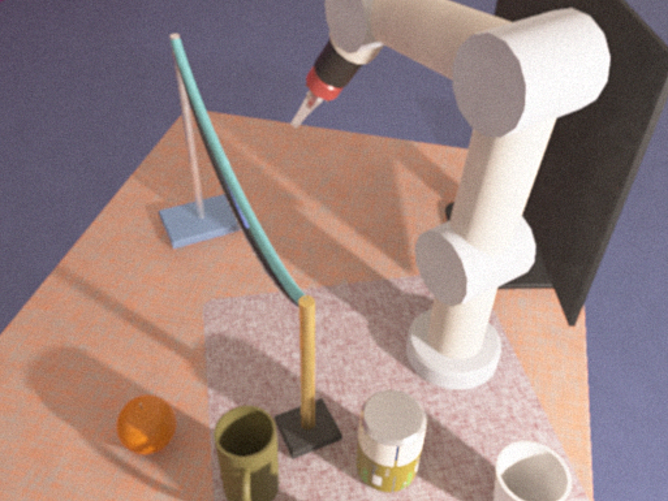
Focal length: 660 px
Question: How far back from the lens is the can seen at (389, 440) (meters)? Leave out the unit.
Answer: 0.707

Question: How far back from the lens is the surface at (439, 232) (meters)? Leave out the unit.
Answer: 0.768

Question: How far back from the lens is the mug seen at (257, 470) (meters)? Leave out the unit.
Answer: 0.702

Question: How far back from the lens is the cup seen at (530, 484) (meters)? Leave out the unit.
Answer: 0.772

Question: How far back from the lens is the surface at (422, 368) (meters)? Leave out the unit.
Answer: 0.894

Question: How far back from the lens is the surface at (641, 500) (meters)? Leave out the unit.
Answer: 1.643

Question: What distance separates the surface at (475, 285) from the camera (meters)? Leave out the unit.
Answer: 0.762

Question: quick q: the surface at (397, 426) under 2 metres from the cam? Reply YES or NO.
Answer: YES

